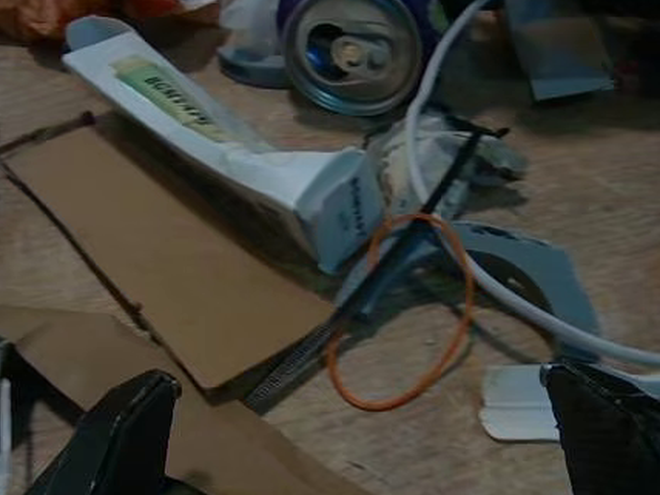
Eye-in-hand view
Q: For this image, determine the depth of point column 387, row 363.
A: 164 mm.
Q: What distance is the purple can at column 346, row 34 from the camera at?
A: 231 mm.
Q: Could you estimate how far the toothpaste tube at column 216, row 136 is from the camera?
A: 185 mm.
Q: Can you tell how far point column 438, row 242 is from the camera?
A: 172 mm.
Q: What is the depth value of the brown cardboard strip at column 264, row 460?
A: 132 mm.
Q: Could you estimate how far point column 423, row 90 is from the camera?
A: 211 mm.
Q: depth from camera for point column 341, row 173
A: 170 mm.
